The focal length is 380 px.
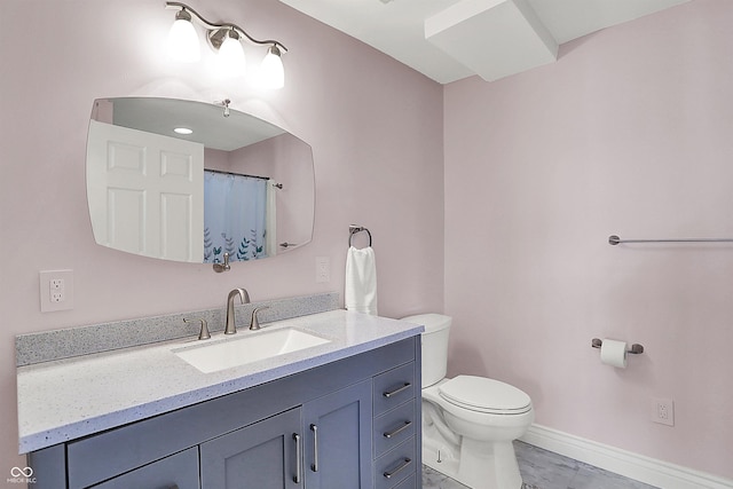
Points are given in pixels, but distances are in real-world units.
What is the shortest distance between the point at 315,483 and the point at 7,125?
1.38 metres

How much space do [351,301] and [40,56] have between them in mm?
1498

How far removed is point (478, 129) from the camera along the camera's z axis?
256 cm

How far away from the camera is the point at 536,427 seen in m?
2.29

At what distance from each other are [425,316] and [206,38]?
1.78m

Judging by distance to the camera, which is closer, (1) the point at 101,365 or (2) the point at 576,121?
(1) the point at 101,365

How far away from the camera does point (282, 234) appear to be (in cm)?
174

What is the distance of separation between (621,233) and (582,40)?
43.1 inches

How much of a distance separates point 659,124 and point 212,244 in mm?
2206

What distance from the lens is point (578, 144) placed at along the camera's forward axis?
2154 mm

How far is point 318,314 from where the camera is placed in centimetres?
184

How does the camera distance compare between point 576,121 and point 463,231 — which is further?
point 463,231

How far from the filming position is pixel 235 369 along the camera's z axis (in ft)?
3.38

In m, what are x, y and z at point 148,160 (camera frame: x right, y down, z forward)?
(-0.77, -0.30, 1.35)

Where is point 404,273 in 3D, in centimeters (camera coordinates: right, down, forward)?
(24, 18, 242)

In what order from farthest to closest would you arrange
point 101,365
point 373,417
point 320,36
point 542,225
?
1. point 542,225
2. point 320,36
3. point 373,417
4. point 101,365

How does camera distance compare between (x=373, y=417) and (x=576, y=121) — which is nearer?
(x=373, y=417)

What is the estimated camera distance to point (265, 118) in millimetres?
1686

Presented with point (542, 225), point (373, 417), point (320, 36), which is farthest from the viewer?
point (542, 225)

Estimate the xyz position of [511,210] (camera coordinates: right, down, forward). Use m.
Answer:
(0.92, -0.22, 2.42)

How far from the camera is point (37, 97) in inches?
45.1

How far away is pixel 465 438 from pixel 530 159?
1.64 meters

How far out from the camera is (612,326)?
6.70ft
